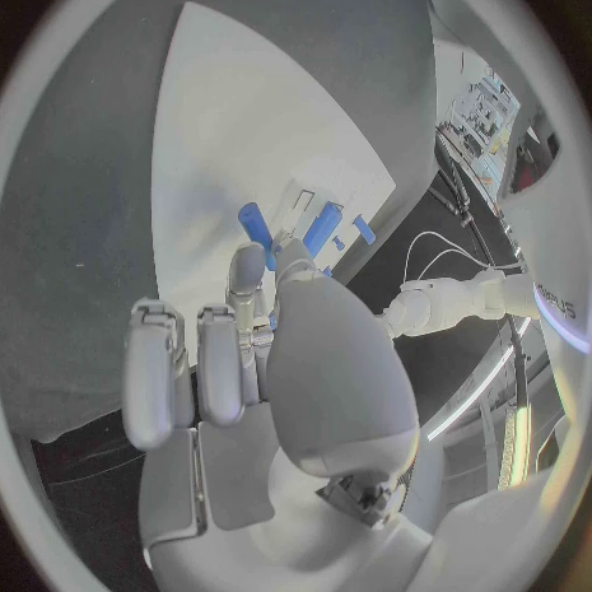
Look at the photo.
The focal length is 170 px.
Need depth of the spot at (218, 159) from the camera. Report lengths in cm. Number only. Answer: 8.7
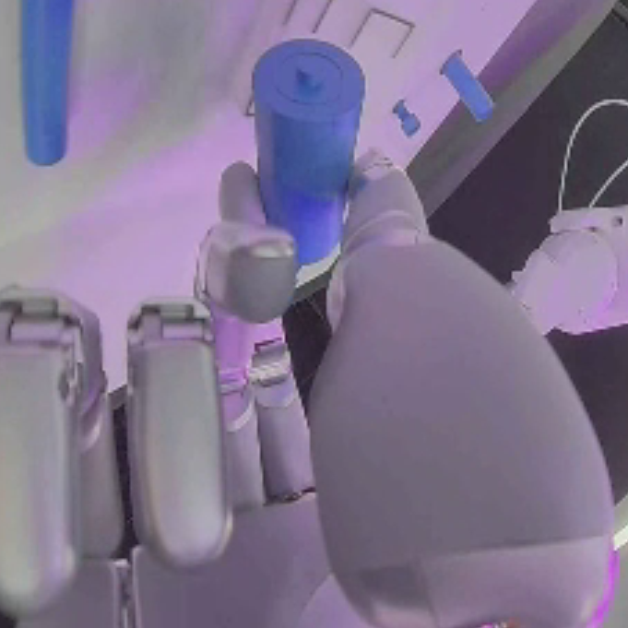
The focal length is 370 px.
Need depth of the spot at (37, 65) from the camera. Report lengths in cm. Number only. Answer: 7.1
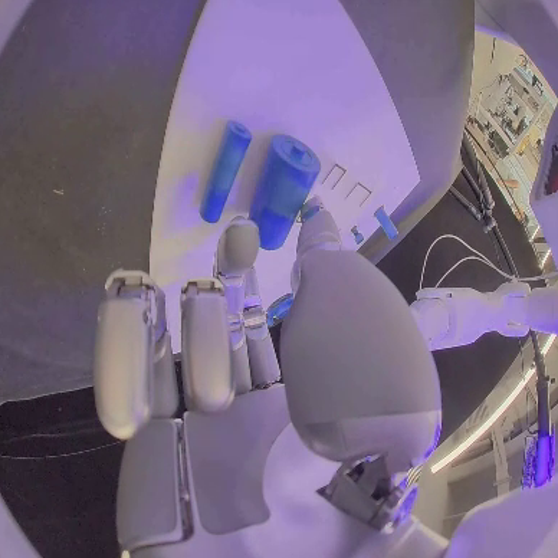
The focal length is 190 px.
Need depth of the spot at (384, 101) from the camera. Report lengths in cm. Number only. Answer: 12.1
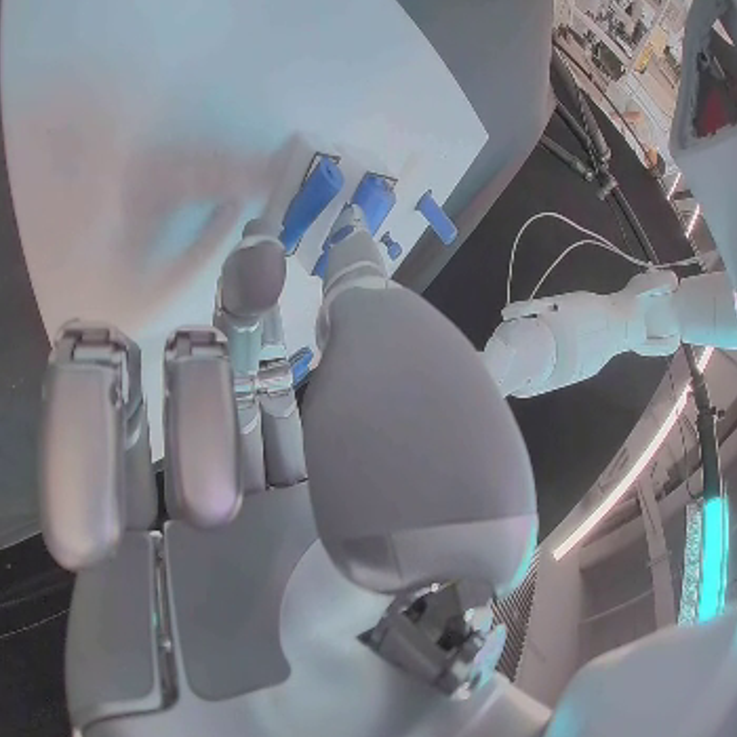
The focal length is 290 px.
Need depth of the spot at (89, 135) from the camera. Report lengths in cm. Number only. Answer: 4.2
